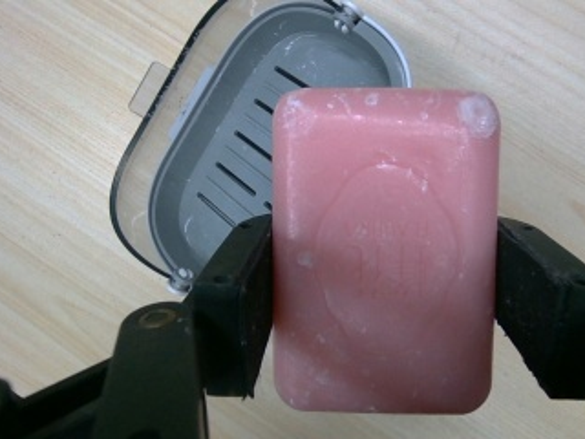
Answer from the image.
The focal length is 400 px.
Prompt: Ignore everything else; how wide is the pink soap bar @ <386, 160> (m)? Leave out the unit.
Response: 0.048

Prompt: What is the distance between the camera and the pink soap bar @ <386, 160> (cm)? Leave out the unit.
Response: 8.1

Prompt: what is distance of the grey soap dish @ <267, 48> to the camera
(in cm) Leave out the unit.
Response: 17.2

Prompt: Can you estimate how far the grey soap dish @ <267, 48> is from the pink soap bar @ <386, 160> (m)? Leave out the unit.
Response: 0.118

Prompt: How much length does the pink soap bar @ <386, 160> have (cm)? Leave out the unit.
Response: 7.0

